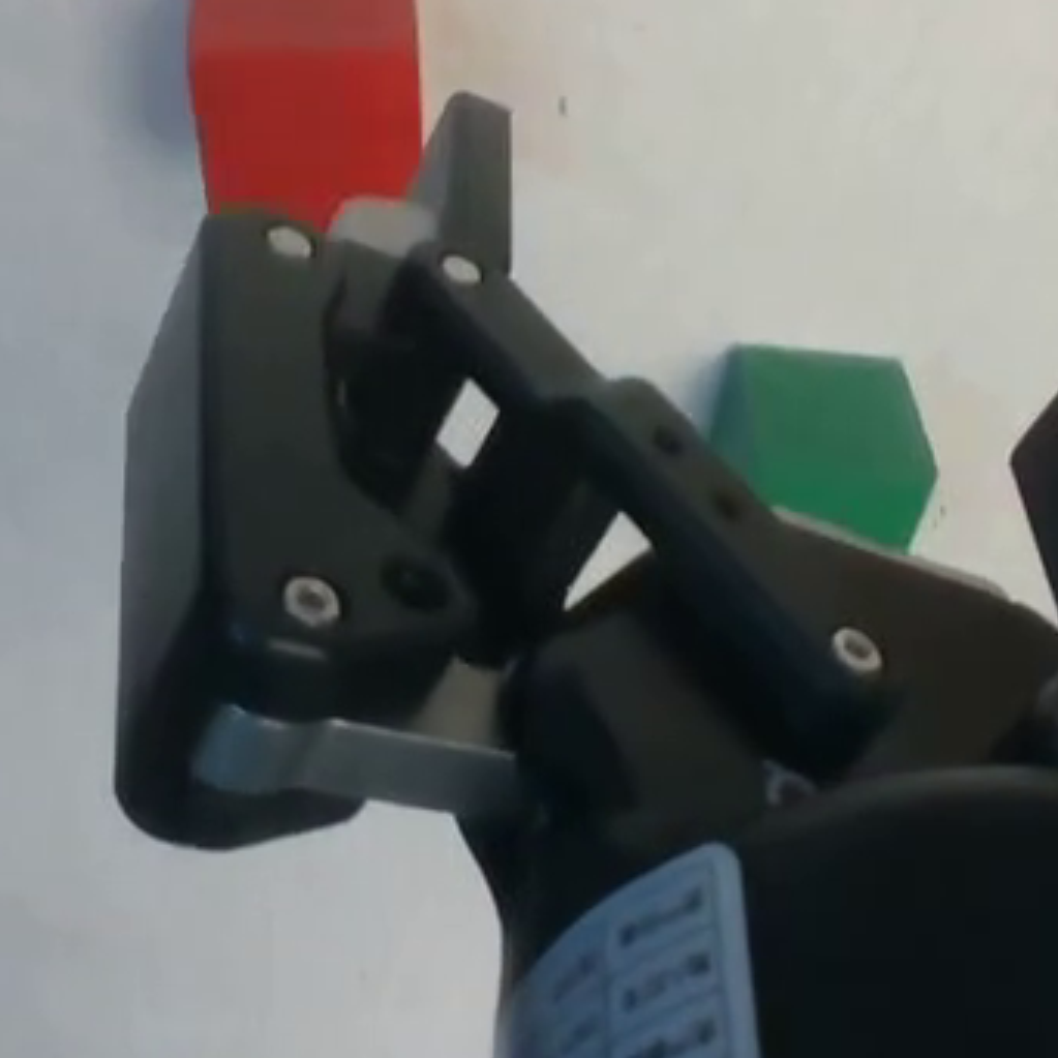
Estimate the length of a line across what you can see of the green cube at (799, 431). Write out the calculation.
Actual span ~ 6.3 cm
Endpoints: (714, 410), (931, 464)
Apparent span = sqrt((931 - 714)**2 + (464 - 410)**2) = 224 px
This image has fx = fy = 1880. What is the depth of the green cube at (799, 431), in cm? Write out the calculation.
Distance = focal length * actual span / apparent span = 1880 * 6.3 / 224 = 52.9 cm
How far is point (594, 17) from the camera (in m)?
0.454
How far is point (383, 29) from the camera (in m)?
0.406
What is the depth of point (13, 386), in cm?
51.7
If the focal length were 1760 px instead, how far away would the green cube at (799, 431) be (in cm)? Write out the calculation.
Distance = focal length * actual span / apparent span = 1760 * 6.3 / 224 = 49.5 cm
